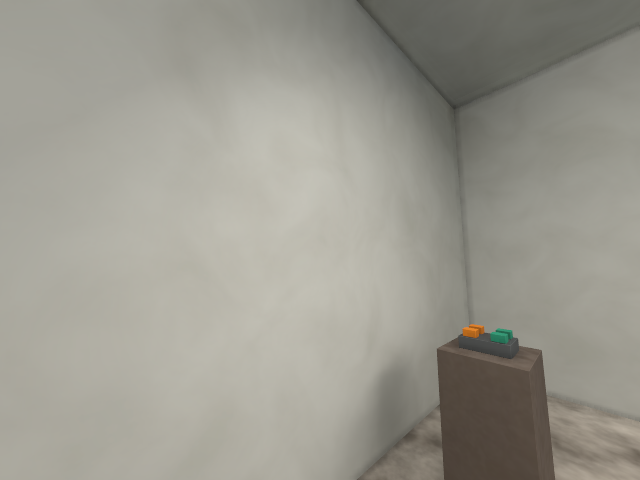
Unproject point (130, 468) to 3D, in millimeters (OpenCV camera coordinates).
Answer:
(-467, 563, 591)

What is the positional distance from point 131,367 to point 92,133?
59.6cm

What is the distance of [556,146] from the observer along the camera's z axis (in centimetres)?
185.4

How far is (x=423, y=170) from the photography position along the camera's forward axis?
1.848 m

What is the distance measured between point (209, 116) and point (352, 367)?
46.93 inches

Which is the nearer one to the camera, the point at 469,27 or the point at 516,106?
the point at 469,27

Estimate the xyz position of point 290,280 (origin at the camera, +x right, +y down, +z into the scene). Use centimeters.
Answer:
(-11.7, 16.0, 95.0)

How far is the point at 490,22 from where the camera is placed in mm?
1571

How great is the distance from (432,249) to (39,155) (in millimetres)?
1989

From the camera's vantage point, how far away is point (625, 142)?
160.4 cm

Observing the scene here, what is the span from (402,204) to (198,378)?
4.650 ft

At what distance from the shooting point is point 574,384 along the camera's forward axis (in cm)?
170.0

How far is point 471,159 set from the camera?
7.517ft

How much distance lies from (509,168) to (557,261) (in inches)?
32.85

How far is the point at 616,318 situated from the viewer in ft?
5.188

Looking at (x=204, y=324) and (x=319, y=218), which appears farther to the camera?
(x=319, y=218)

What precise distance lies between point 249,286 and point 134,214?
1.284 ft

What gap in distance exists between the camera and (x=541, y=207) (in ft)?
6.216

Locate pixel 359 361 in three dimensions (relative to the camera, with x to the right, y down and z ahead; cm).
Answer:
(19.4, 59.6, 117.7)

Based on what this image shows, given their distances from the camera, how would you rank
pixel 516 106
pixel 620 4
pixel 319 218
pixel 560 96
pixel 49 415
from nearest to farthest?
pixel 49 415 → pixel 319 218 → pixel 620 4 → pixel 560 96 → pixel 516 106

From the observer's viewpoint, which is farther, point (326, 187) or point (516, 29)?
point (516, 29)

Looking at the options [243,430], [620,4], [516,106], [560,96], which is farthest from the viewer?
[516,106]

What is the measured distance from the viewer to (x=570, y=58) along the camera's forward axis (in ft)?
6.003
